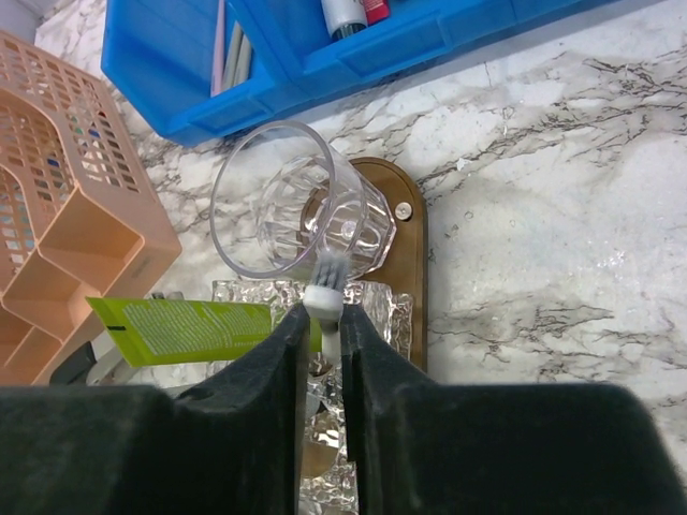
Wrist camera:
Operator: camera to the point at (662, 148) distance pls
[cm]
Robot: Roughly 22.9 cm from the viewpoint.
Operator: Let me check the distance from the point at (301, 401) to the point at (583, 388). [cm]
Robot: Roughly 8.3 cm.
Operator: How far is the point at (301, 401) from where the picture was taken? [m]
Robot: Roughly 0.107 m from the viewpoint.
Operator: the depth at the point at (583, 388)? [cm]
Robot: That's 3.5 cm.
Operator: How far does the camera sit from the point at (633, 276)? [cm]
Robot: Maybe 22.7 cm.
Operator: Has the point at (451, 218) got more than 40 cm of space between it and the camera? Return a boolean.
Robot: false
